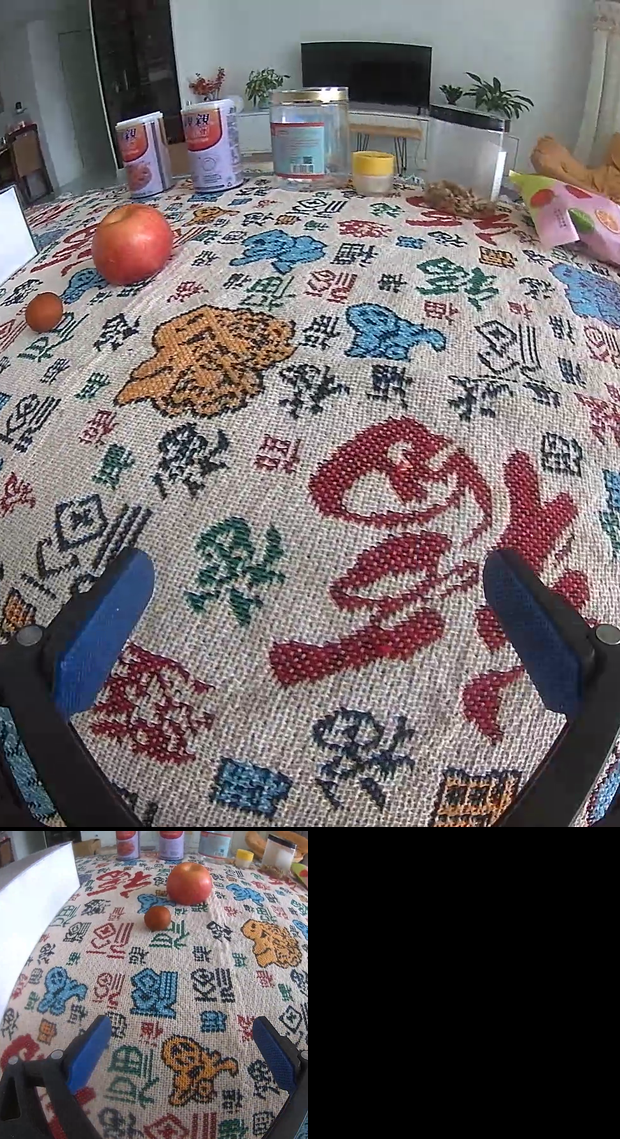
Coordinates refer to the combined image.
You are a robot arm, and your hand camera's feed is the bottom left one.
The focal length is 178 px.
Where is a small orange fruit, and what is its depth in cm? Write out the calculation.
Pixel: (157, 917)
Opposite edges: (155, 905), (159, 930)
Size in the image = √((159 − 155)² + (930 − 905)²) = 25 px
True size ≈ 3.1 cm
Distance from the camera = focal length × true size / size in the image = 178 × 3.1 / 25 = 22.1 cm
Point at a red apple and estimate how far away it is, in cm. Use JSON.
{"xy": [189, 883], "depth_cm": 22.5}
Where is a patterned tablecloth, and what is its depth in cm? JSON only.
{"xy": [212, 955], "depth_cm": 19.5}
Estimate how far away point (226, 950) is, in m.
0.20
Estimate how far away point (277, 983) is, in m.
0.18
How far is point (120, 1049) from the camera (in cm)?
12.7
